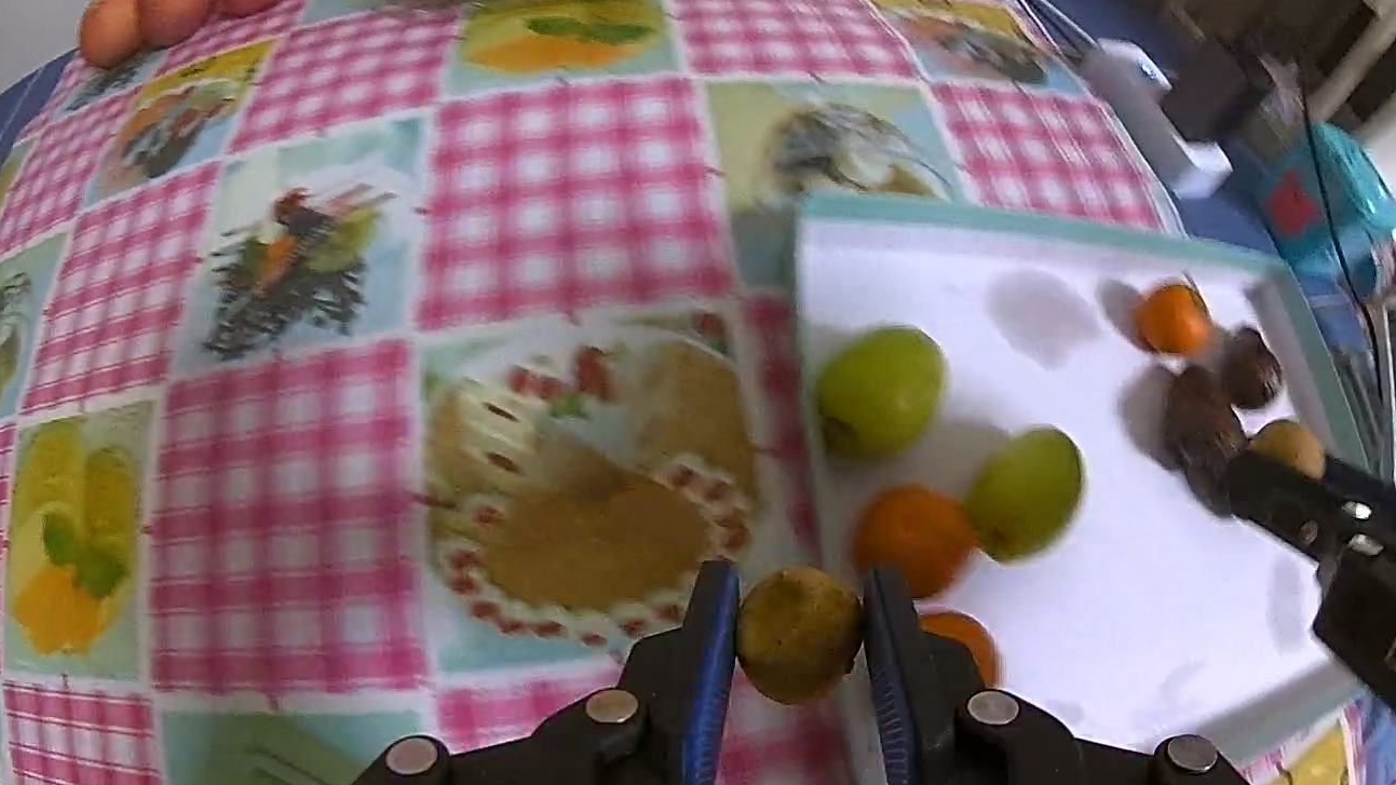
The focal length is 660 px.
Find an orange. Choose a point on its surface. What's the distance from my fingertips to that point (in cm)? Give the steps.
Where the fingertips would meet: pixel (791, 578), depth ≈ 13.1 cm
Orange: pixel (917, 530), depth ≈ 18.3 cm
Forward = object depth - fingertip depth = 18.3 - 13.1 = 5.2 cm
Right of the fingertips ≈ 3.6 cm
Down from the fingertips ≈ 0.1 cm
Distance = sqrt(forward^2 + right^2 + down^2) = sqrt(5.2^2 + 3.6^2 + 0.1^2) = 6.3 cm
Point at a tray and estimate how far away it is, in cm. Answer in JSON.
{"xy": [1162, 618], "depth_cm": 21.6}
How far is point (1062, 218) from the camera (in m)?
0.256
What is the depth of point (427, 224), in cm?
22.8
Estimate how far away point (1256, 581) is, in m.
0.231
